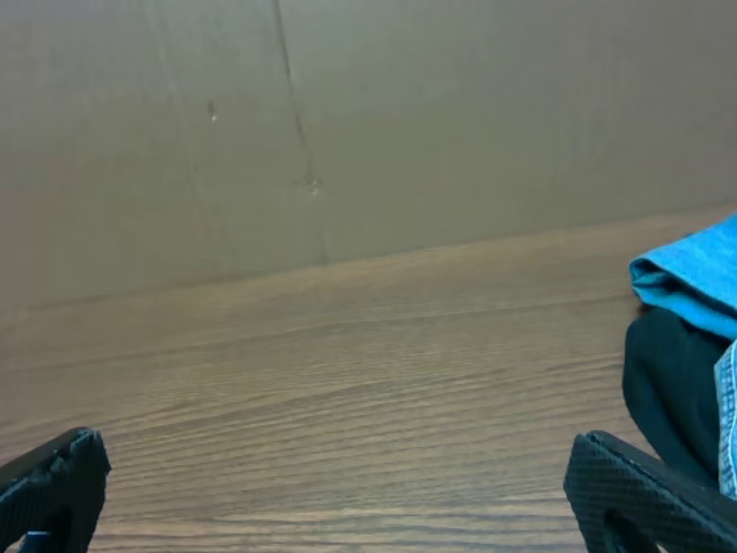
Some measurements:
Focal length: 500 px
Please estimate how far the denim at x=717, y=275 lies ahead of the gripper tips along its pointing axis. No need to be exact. Roughly 0.27 m
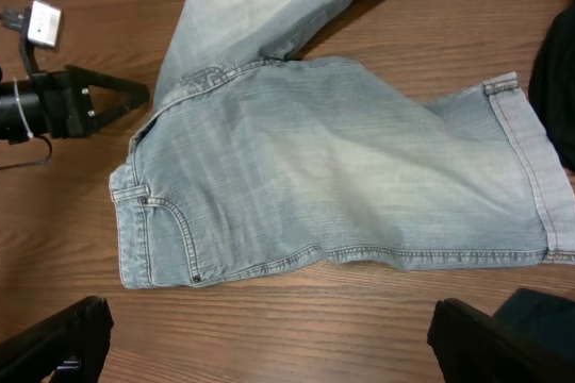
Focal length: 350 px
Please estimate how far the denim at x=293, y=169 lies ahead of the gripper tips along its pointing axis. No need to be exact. Roughly 0.30 m
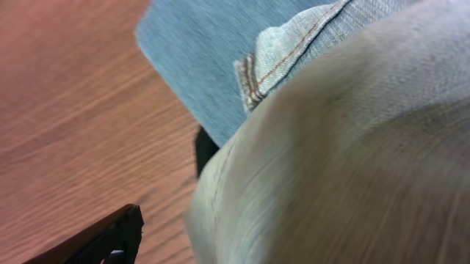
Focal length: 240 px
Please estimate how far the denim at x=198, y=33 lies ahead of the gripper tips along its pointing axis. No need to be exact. Roughly 0.08 m
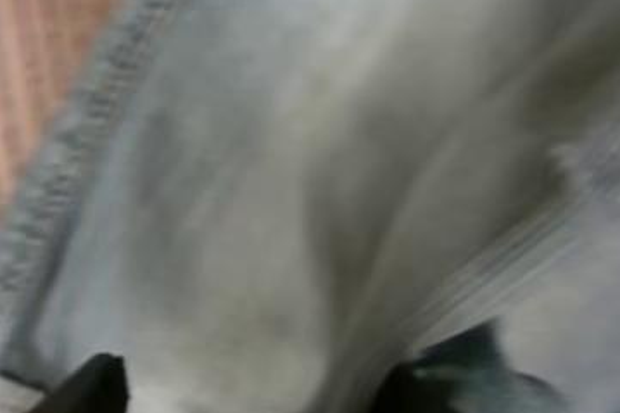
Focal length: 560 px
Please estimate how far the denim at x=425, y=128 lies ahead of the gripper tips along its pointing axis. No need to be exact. Roughly 0.09 m
